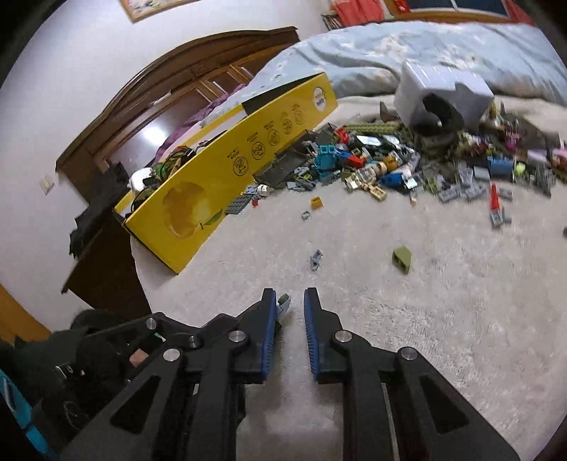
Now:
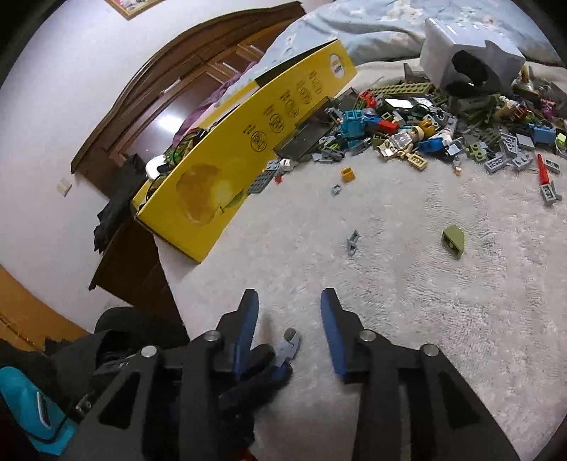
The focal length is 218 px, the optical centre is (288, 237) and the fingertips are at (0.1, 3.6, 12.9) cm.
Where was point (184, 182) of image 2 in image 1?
[170, 197]
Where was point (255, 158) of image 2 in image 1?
[236, 181]
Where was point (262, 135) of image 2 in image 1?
[244, 160]
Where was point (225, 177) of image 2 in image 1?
[207, 197]
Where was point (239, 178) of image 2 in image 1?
[219, 198]
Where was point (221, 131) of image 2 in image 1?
[208, 153]
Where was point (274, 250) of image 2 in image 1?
[247, 265]
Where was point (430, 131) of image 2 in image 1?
[393, 166]
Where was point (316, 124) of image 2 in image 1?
[294, 155]
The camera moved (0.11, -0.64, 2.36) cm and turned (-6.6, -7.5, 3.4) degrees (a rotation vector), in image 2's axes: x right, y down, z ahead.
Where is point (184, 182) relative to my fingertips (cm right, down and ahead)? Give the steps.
In image 1: (170, 197)
Lens distortion: too large to triangulate
Estimated depth: about 19.9 cm
Right of the camera: about -10.6 cm
Down from the camera: about -5.6 cm
Offset = (right, down, depth) - fingertips = (-10.6, -5.6, 19.9) - (0.1, 3.6, 12.9) = (-10.7, -9.2, 7.0) cm
Between the fingers? no
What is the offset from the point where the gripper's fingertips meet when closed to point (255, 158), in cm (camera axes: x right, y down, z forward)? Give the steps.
In image 1: (236, 181)
Lens distortion: small
With the camera's turn undone = (236, 181) rotated by (6.6, 7.5, -3.4) degrees = (260, 157)
Disparity in x = 260 - 255 = 5 px, too small to triangulate
Estimated depth: about 25.3 cm
Right of the camera: about -4.0 cm
Down from the camera: about -9.8 cm
Offset = (right, down, depth) - fingertips = (-4.0, -9.8, 25.3) - (0.1, 3.6, 12.9) = (-4.1, -13.4, 12.4) cm
Between the fingers? no
